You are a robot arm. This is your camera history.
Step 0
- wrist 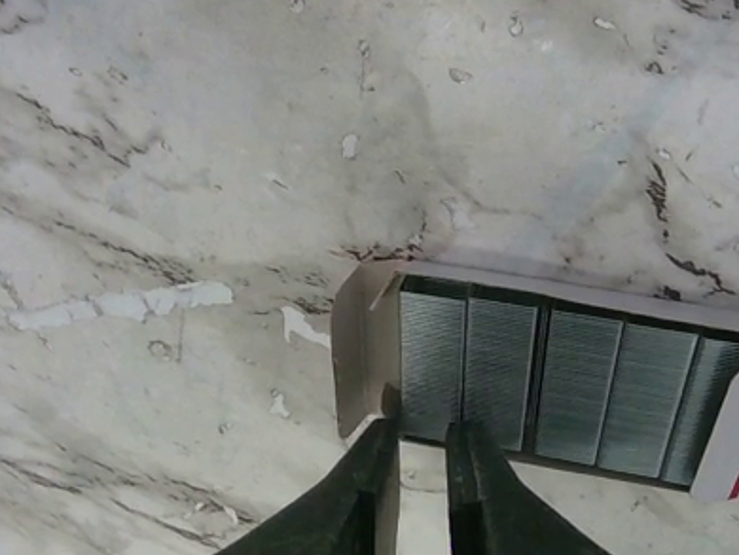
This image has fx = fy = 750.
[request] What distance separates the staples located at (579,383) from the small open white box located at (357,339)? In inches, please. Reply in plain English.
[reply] The real-world distance between the staples located at (579,383) and the small open white box located at (357,339) is approximately 1.8 inches.
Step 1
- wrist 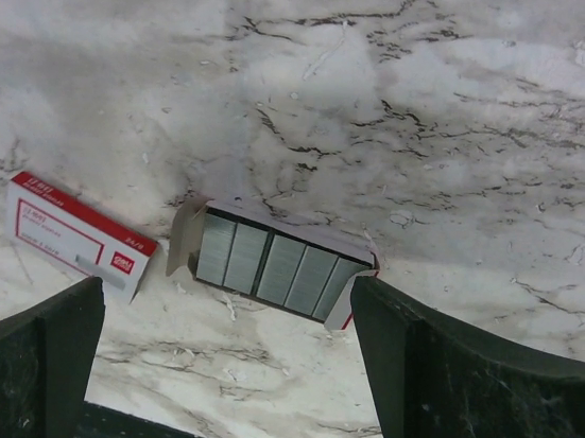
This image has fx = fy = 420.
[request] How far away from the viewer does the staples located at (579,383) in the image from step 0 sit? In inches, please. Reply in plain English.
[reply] The estimated depth of the staples located at (579,383) in the image from step 0 from the camera is 5.4 inches.
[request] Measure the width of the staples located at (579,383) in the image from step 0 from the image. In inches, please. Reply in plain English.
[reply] The staples located at (579,383) in the image from step 0 is roughly 0.5 inches across.
